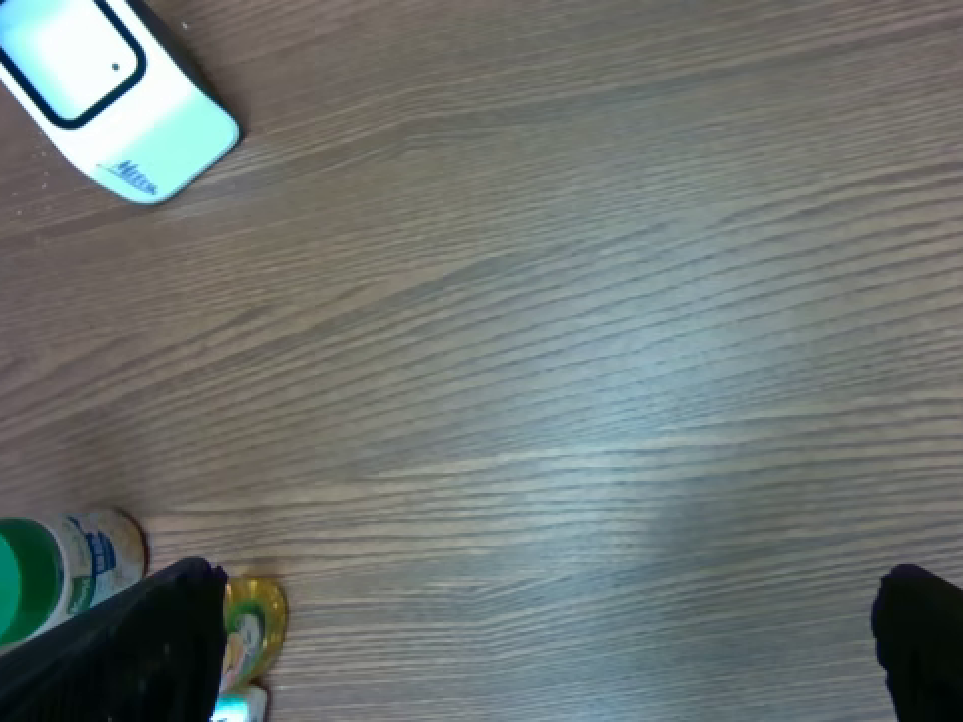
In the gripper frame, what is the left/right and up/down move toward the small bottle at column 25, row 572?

Aligning the claw with the small bottle at column 25, row 572 in the gripper frame takes 11.2 in left and 6.7 in down.

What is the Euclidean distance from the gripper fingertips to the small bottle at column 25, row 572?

The fingertips are 15.0 in from the small bottle at column 25, row 572.

